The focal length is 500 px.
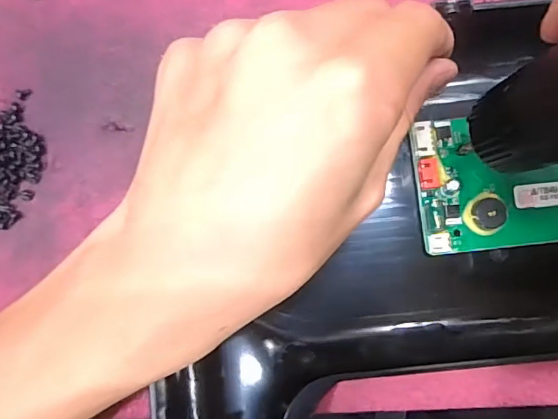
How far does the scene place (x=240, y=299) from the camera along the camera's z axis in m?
0.143

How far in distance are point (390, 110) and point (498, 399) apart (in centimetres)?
16.2

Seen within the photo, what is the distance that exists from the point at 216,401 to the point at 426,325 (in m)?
0.098

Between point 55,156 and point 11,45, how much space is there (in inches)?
2.30

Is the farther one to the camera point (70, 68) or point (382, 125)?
point (70, 68)

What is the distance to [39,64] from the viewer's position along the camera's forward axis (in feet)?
0.794

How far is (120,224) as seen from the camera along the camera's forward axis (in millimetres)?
157

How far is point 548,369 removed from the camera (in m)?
0.220

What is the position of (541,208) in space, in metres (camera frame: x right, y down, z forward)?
(0.117, -0.001, 0.218)

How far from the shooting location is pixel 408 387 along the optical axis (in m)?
0.218

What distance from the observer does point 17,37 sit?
0.796 feet

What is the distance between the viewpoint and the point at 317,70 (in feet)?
0.392

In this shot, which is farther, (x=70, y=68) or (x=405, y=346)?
(x=70, y=68)

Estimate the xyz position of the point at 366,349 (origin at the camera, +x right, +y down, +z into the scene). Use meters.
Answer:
(0.039, 0.062, 0.219)

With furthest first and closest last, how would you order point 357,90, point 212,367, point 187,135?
point 212,367 > point 187,135 > point 357,90

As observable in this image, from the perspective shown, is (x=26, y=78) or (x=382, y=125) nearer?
(x=382, y=125)

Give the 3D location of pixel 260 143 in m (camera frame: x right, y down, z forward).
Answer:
(-0.005, -0.017, 0.127)

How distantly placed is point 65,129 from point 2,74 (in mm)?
40

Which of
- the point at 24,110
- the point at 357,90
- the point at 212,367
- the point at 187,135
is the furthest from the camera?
the point at 24,110

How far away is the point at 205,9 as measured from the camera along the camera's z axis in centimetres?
24.2

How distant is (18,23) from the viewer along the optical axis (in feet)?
0.798

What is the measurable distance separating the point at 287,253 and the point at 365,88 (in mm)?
49
